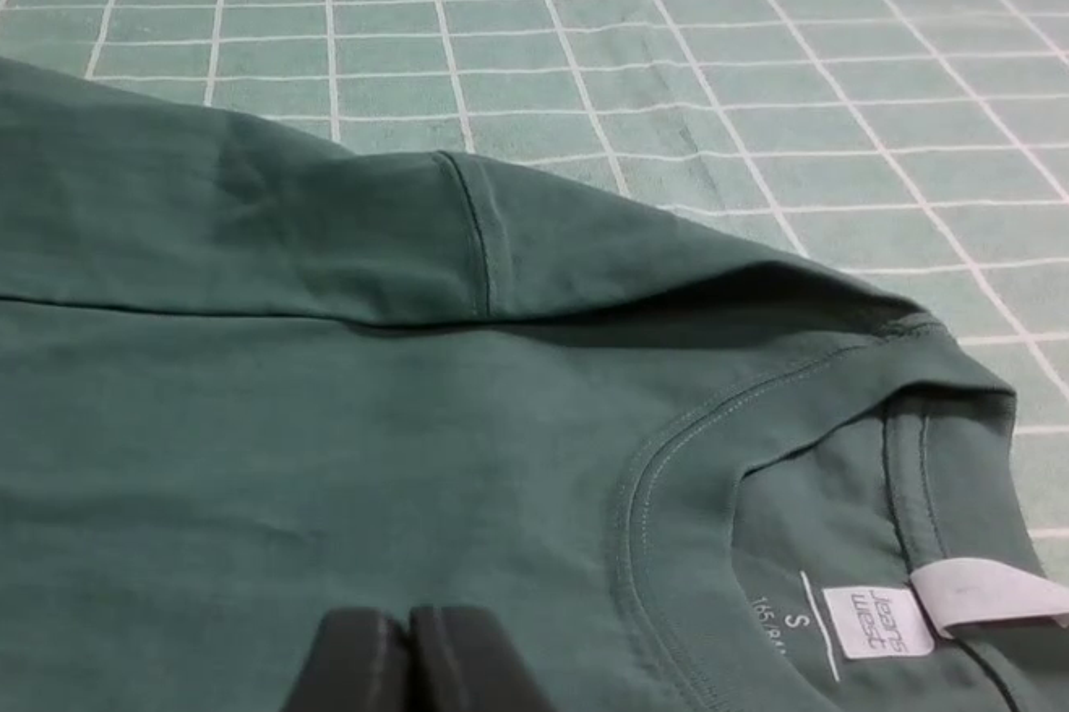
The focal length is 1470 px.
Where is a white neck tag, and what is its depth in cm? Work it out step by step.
Position in the image: (878, 618)
Edges: (832, 624), (923, 619)
Apparent size = √((923 − 832)² + (624 − 619)²) = 91 px
Actual size ≈ 2.0 cm
Distance = focal length × actual size ÷ apparent size = 1470 × 2.0 ÷ 91 = 32.3 cm
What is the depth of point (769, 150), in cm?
50.9
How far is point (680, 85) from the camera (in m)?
0.56
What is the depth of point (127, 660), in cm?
31.7
